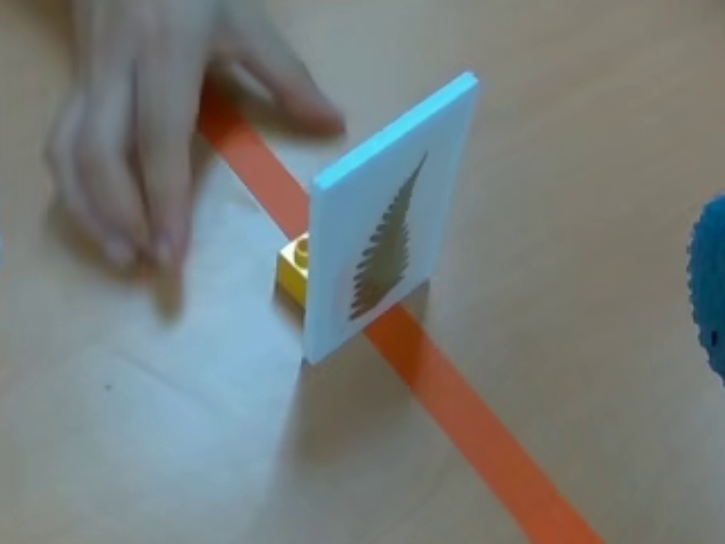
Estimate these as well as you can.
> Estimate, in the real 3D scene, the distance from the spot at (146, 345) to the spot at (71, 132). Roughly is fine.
0.09 metres
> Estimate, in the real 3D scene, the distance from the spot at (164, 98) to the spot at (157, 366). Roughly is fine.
0.10 metres
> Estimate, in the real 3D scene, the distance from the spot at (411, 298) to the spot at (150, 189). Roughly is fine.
0.11 metres
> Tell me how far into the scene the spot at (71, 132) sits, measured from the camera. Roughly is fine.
0.35 metres
